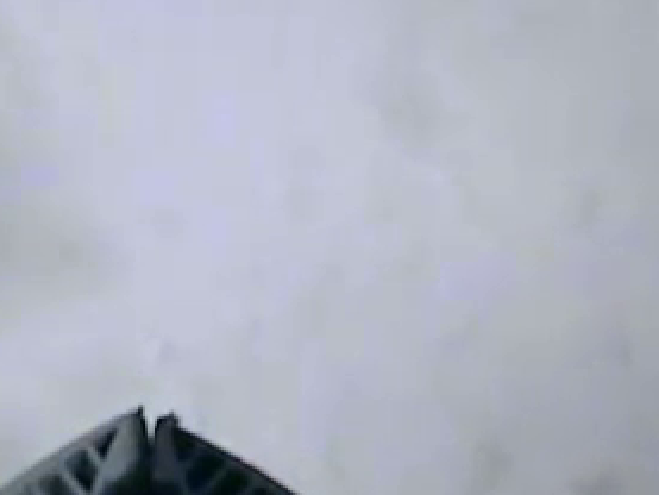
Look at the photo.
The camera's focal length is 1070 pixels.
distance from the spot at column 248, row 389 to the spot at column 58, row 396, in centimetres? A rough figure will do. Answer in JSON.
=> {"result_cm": 3}
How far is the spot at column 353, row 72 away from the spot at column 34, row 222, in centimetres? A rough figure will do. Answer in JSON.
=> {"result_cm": 5}
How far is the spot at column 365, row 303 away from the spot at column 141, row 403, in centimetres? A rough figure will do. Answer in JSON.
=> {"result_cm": 4}
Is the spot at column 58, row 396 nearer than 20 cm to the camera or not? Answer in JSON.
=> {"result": true}
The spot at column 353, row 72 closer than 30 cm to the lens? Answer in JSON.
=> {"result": true}
